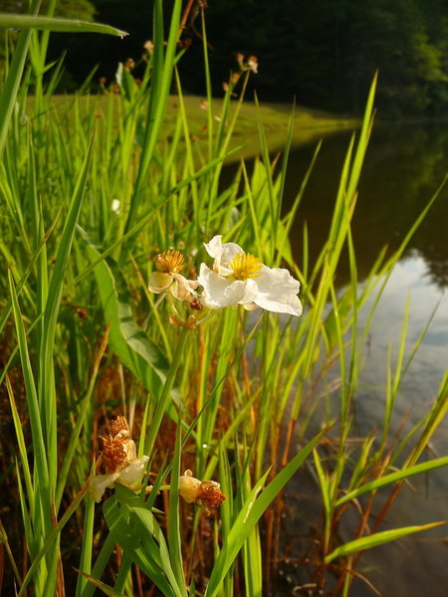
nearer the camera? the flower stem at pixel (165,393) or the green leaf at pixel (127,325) The flower stem is nearer the lens.
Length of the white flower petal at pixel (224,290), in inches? close to 1.0 inches
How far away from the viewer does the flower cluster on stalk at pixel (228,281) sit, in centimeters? It's roughly 41.2 centimeters from the lens.
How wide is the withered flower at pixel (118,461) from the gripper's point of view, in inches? Close to 0.7 inches.
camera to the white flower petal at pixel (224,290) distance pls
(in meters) Close to 0.405 meters.
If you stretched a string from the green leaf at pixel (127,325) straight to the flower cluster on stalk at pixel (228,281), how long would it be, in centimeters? About 25.0 centimeters.
